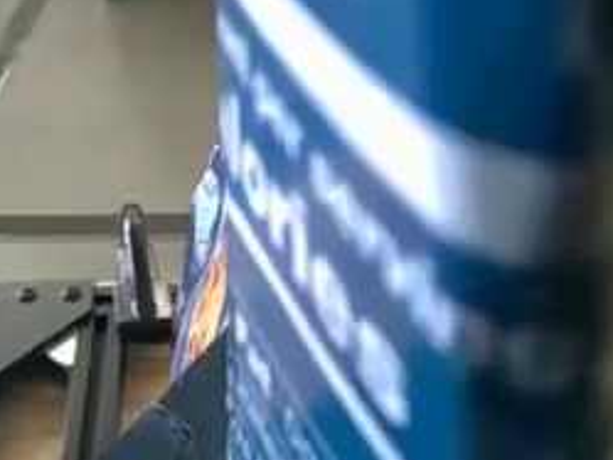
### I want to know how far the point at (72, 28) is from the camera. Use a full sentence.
The distance between the camera and the point at (72, 28) comes out to 2.53 meters.

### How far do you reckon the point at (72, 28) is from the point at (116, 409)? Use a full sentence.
distance from the point at (72, 28) to the point at (116, 409) is roughly 2.43 meters

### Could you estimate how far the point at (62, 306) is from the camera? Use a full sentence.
In camera coordinates, the point at (62, 306) has a depth of 0.34 meters.

